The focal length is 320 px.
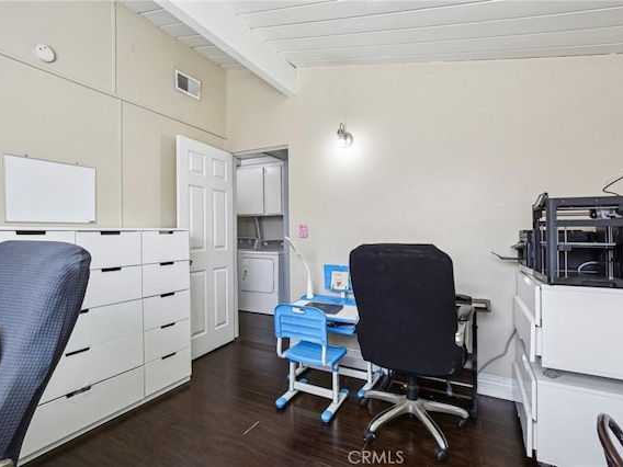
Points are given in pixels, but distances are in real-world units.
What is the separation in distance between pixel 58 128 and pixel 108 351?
153cm

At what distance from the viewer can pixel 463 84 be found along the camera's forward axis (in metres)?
2.46

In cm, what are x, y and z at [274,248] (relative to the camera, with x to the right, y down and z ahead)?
(-60, 24, 521)

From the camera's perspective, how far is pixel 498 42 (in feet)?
7.05

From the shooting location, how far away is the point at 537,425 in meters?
1.47

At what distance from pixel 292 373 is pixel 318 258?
105 centimetres

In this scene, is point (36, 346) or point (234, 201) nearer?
point (36, 346)

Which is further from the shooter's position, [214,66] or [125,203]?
[214,66]

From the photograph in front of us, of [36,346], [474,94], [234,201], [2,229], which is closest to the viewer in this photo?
[36,346]

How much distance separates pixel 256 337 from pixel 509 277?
2664 millimetres

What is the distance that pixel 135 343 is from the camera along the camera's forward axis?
7.37ft

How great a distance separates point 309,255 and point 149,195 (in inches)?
60.1

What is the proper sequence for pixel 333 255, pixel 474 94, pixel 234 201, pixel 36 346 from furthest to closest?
pixel 234 201
pixel 333 255
pixel 474 94
pixel 36 346

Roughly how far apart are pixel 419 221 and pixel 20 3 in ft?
9.93

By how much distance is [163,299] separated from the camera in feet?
8.11

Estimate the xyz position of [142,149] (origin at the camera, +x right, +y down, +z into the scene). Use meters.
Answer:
(-1.45, -0.72, 2.74)

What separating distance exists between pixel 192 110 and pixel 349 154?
1654mm

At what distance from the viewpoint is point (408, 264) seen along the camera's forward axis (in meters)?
1.65

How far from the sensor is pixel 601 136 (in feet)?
6.99

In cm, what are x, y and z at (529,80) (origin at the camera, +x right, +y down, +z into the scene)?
(155, -109, 229)

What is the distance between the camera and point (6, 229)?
1.66 meters

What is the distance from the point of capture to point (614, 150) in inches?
82.8

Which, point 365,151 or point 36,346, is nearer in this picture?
point 36,346
